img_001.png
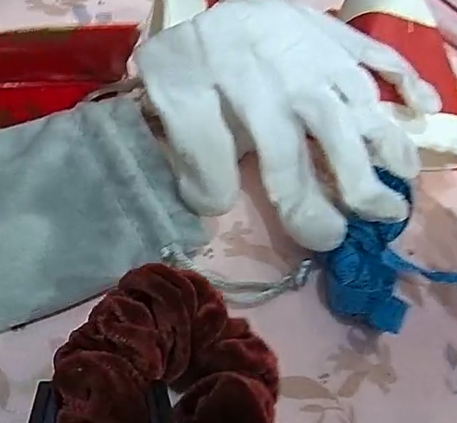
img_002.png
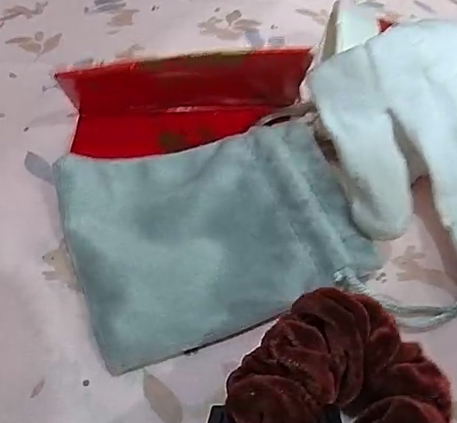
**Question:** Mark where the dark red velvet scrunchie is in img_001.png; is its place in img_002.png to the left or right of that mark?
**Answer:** right

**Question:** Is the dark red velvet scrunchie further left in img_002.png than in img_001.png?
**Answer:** no

